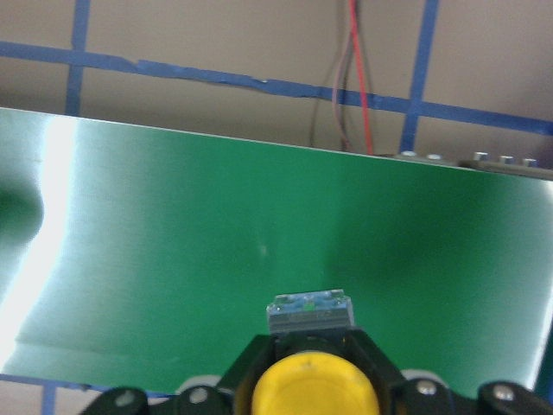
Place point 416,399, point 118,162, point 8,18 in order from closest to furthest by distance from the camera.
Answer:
point 416,399
point 118,162
point 8,18

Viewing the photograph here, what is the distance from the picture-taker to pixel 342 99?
0.920 feet

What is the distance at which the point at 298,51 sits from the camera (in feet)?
0.905

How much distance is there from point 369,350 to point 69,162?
18.2 centimetres

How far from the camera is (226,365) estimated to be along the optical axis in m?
0.230

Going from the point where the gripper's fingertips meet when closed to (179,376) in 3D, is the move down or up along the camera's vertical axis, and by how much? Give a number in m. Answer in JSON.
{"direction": "down", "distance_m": 0.038}

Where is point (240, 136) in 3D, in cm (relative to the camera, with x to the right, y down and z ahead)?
(-2.9, -4.9, 28.3)

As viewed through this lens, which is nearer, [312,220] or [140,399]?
[140,399]

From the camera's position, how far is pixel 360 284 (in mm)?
228

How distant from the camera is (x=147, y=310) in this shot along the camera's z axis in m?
0.227

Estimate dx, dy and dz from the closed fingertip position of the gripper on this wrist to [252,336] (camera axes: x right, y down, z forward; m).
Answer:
(-0.027, 0.016, 0.070)

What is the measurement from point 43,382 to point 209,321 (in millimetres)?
174

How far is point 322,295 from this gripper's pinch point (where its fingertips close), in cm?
2.6

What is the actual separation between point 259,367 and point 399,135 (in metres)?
0.209

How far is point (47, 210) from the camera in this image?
220mm

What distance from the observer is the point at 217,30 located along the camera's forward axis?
273mm

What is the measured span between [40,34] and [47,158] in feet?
0.372

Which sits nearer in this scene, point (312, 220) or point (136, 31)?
point (312, 220)

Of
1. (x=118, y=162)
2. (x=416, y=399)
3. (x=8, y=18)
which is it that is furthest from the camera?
(x=8, y=18)

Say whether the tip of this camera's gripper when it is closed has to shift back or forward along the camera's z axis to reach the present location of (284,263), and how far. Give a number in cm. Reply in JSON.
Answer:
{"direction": "forward", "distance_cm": 6.6}

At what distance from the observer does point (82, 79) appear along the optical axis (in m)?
0.276

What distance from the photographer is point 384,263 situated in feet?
0.742

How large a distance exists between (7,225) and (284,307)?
6.58 inches

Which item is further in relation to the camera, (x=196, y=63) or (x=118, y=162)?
(x=196, y=63)

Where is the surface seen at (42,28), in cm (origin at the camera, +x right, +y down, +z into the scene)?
(-16.3, -12.1, 27.1)

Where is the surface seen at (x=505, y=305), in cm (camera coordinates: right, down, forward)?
(12.9, 5.8, 23.0)

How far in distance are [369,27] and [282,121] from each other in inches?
3.43
